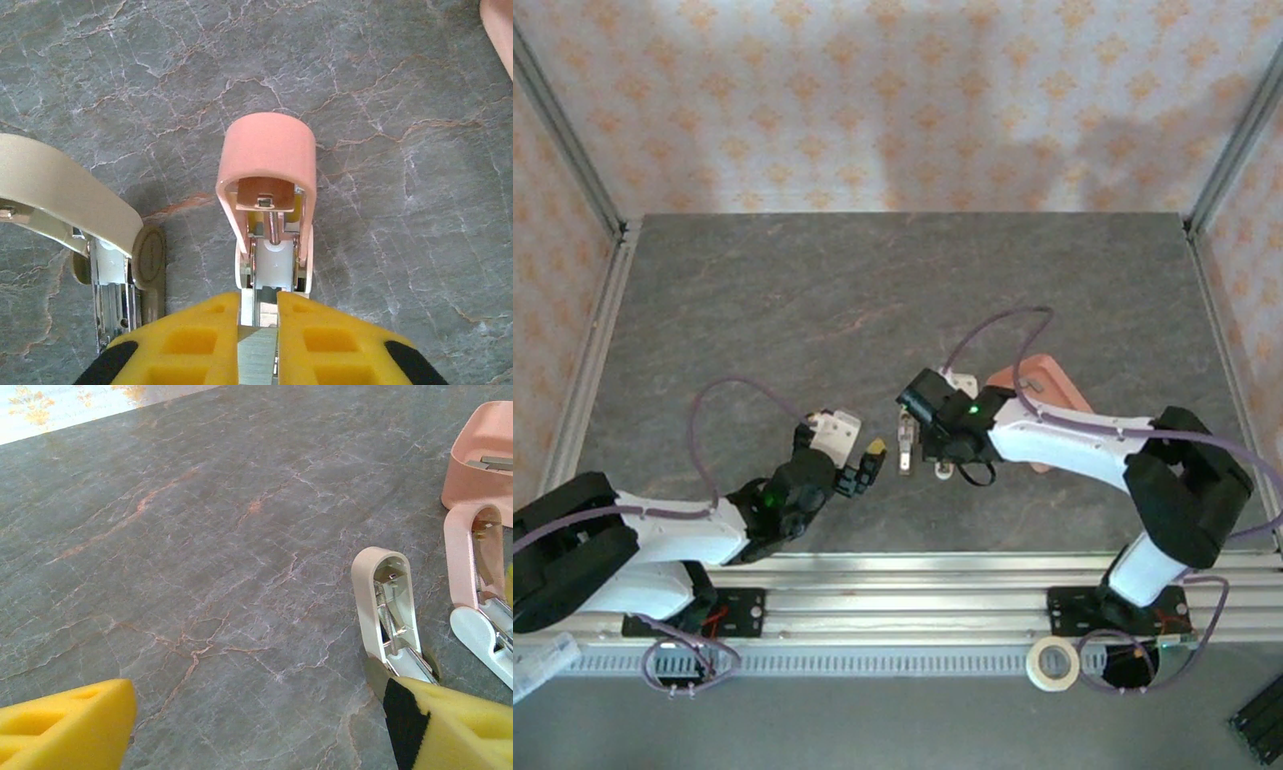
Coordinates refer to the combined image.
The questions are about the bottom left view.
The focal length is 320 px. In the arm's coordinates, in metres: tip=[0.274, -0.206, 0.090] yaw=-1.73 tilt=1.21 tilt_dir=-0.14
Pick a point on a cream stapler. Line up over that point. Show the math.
Cream stapler: at (362, 590)
Spot straight below the gripper: (268, 763)
Error right in the picture ≈ 0.047 m
Error up in the picture ≈ 0.058 m
Picture right, in the arm's axes = (cos(yaw), sin(yaw)) = (cos(-1.73), sin(-1.73)) = (-0.159, -0.987)
Picture up, in the arm's axes = (-sin(yaw), cos(yaw)) = (0.987, -0.159)
Move = error right * picture right + error up * picture up = 0.047 * (-0.159, -0.987) + 0.058 * (0.987, -0.159) = (0.050, -0.056) m
Target = tip + move = (0.274, -0.206) + (0.050, -0.056) = (0.324, -0.262) m
Distance to move = sqrt(0.050^2 + (-0.056)^2) = 0.075 m
Lined up before moving (within 0.02 m)? 0.075 >= 0.02, so no
